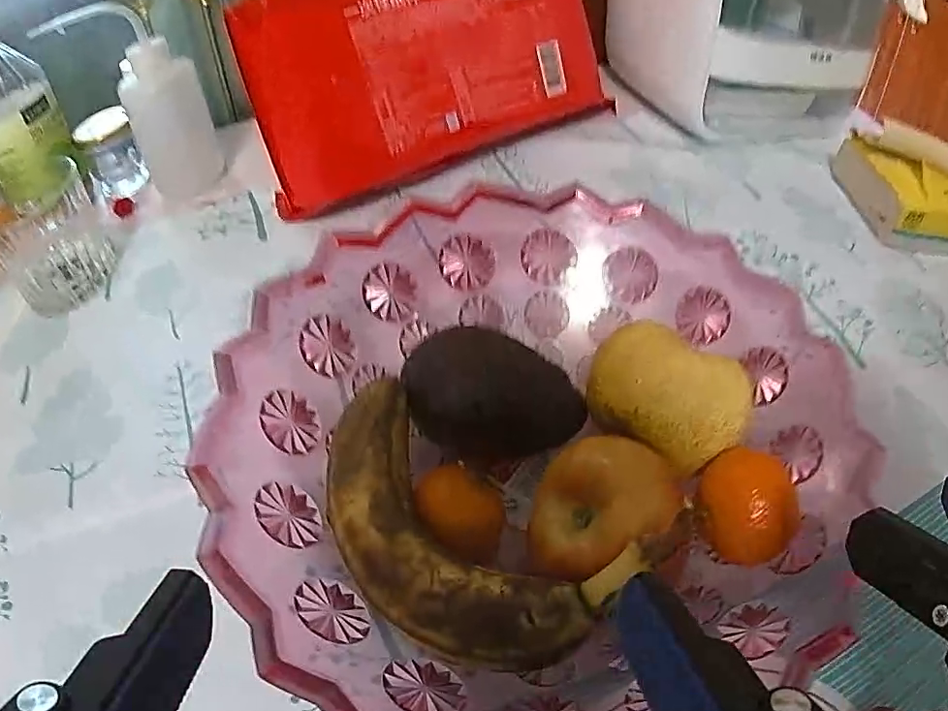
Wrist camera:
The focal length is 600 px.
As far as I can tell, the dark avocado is 24.1 centimetres from the camera.
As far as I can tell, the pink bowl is 23.3 centimetres from the camera.
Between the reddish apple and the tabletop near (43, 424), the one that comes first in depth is the reddish apple.
